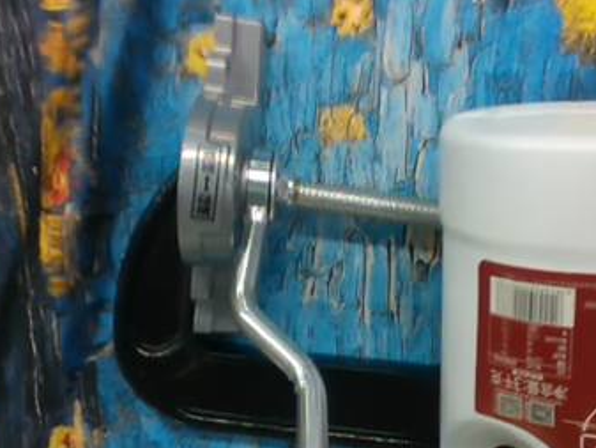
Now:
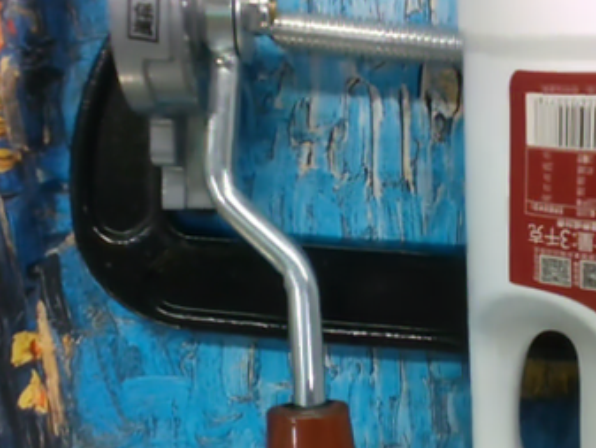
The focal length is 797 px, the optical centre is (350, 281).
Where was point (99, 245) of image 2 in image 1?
[136, 357]
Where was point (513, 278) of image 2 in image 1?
[478, 409]
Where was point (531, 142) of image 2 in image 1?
[493, 311]
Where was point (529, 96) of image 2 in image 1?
[493, 279]
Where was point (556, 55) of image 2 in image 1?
[513, 254]
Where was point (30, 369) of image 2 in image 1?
out of view
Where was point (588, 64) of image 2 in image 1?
[536, 263]
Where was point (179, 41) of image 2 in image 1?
[227, 218]
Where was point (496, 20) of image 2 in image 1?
[470, 221]
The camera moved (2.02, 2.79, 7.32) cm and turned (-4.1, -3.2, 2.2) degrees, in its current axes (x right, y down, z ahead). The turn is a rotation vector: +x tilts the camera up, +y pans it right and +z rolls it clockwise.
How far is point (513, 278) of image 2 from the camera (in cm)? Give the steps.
In image 1: (478, 409)
Lens distortion: small
Corrected for the turn = (478, 409) rotated by (4.1, 3.2, -2.2) degrees = (527, 346)
Shift in y = 346 − 278 = 68 px
Pixels from centre = 346 − 281 = 65 px
Depth = (focal length × move down − pixels from centre × move ahead) / shift = (797 × 2.79 − 65 × 7.32) / 68 = (2223.63 − 475.8) / 68 = 1747.83 / 68 = 25.7 cm
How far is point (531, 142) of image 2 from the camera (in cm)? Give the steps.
In image 1: (493, 311)
Lens distortion: small
Corrected for the turn = (493, 311) rotated by (4.1, 3.2, -2.2) degrees = (539, 248)
Shift in y = 248 − 142 = 106 px
Pixels from centre = 248 − 281 = -33 px
Depth = (focal length × move down − pixels from centre × move ahead) / shift = (797 × 2.79 − (-33) × 7.32) / 106 = (2223.63 − (-241.56)) / 106 = 2465.19 / 106 = 23.3 cm
